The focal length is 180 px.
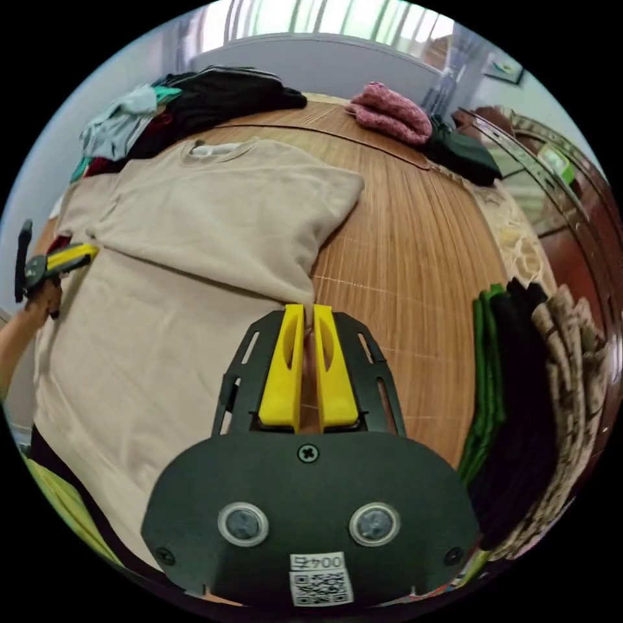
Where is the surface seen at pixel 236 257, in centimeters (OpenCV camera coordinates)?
(-9.6, -7.6, 21.7)

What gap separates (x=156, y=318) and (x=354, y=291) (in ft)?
0.897

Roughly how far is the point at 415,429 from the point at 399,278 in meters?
0.224

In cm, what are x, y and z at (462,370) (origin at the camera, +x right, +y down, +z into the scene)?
(25.0, 8.9, 22.6)

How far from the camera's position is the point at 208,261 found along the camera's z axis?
21.6 centimetres

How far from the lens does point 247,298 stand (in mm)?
200

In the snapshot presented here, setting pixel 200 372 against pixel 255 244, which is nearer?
pixel 200 372

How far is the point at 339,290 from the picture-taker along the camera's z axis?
24.2 centimetres

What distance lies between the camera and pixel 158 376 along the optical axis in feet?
0.551

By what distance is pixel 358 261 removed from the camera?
26.1 centimetres

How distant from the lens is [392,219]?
30.5 cm

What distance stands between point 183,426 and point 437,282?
432 mm

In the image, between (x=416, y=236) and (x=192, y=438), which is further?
(x=416, y=236)

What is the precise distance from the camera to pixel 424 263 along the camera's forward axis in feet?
0.919

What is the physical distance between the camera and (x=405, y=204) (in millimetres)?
332

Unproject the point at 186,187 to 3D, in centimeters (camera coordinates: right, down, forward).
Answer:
(-25.5, -26.4, 26.5)

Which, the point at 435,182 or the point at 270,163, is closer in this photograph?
the point at 270,163

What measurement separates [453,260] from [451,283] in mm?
68

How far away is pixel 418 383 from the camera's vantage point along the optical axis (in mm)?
213

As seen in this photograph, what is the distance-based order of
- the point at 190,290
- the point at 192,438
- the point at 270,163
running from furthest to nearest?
the point at 270,163, the point at 190,290, the point at 192,438

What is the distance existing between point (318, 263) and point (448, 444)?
1.136ft

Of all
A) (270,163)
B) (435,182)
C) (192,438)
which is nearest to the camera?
(192,438)

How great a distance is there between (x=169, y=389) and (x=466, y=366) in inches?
17.20
